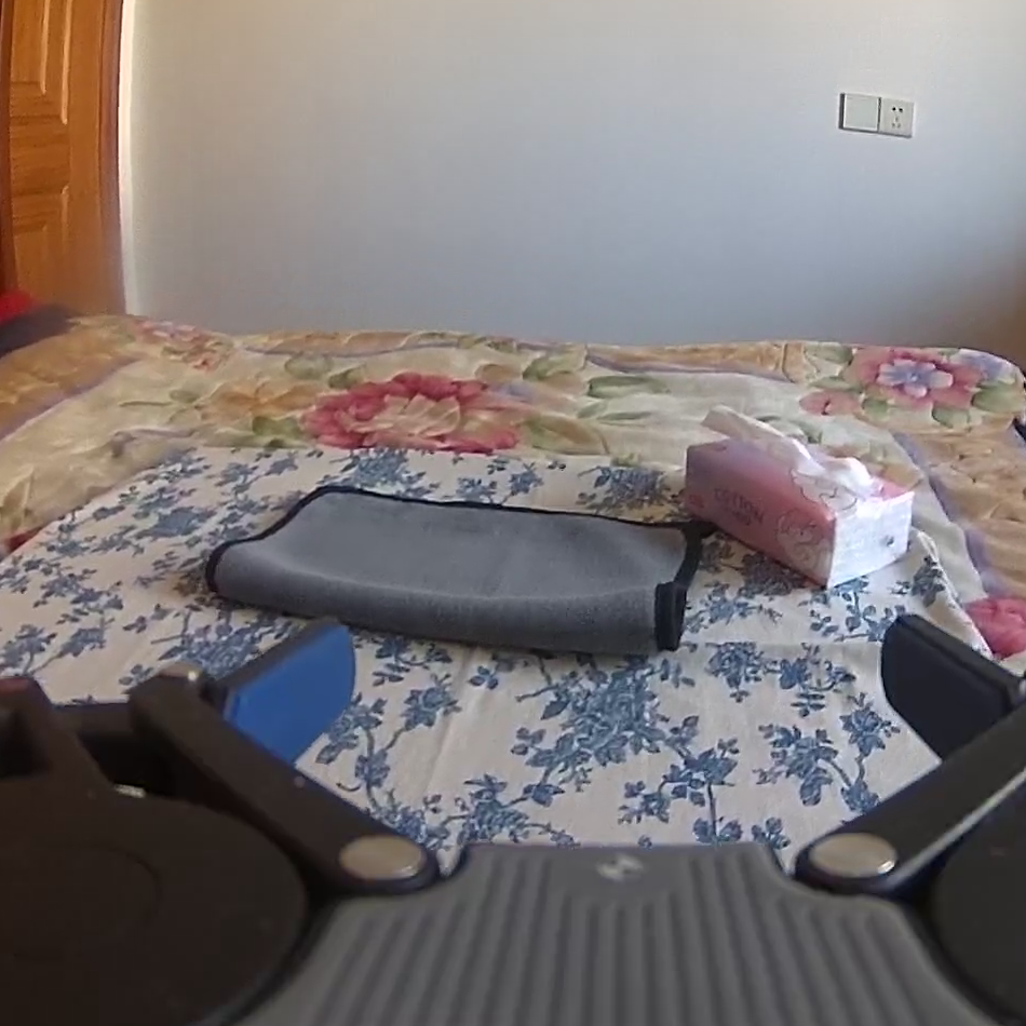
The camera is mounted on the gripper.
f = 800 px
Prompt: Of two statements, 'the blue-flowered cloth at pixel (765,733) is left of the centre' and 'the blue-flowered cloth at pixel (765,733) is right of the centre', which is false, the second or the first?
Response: The first.

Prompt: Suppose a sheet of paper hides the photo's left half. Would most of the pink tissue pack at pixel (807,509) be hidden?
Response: No.

